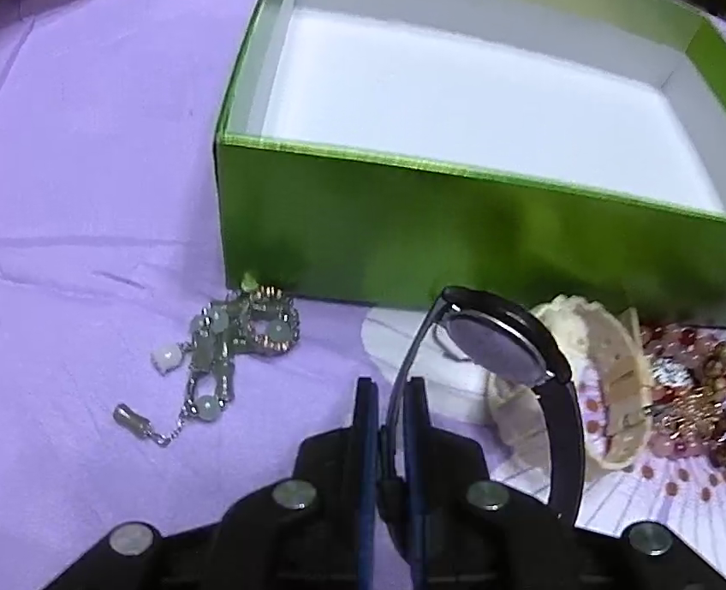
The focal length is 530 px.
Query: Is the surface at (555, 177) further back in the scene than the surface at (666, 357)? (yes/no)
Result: yes
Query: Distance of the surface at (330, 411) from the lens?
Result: 171 millimetres from the camera.
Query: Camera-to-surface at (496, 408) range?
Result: Roughly 164 millimetres from the viewpoint.
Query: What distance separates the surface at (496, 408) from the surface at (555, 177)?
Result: ~137 millimetres
